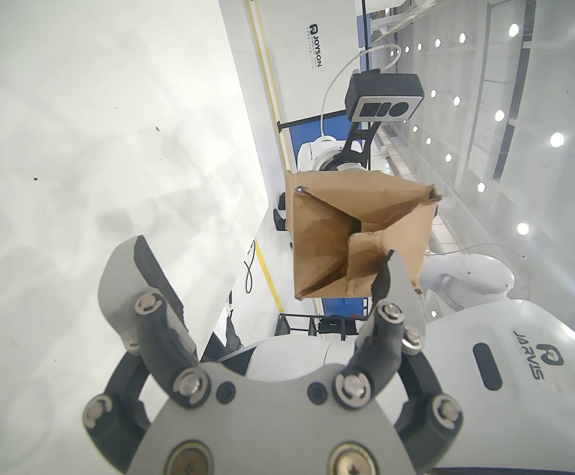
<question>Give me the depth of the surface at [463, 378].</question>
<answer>289 mm.</answer>
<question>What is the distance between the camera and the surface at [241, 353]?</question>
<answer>694 mm.</answer>
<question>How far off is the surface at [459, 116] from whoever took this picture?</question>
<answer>4782 mm.</answer>
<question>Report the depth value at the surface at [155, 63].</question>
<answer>289 mm.</answer>
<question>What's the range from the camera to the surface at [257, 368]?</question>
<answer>503 mm.</answer>
